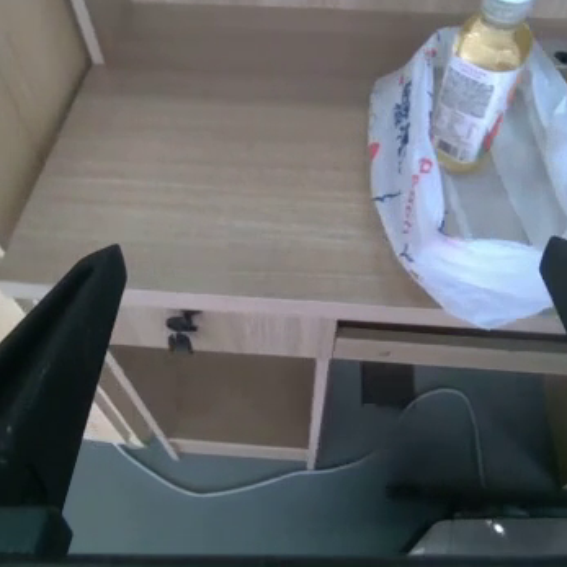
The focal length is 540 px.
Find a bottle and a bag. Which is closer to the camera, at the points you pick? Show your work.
Bottle: at (494, 43), depth ≈ 46.2 cm
Bag: at (471, 224), depth ≈ 53.3 cm
Comparison: 46.2 < 53.3
Closer to the camera: bottle
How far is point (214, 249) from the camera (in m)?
0.516
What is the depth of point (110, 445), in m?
1.136
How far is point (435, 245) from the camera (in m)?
0.411
